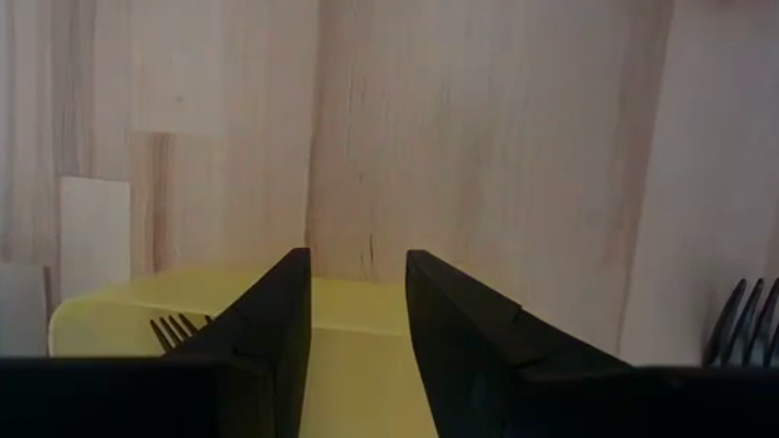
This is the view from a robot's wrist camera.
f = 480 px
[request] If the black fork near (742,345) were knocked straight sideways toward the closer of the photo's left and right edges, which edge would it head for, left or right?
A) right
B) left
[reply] A
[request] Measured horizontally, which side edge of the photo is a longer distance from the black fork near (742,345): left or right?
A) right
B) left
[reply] B
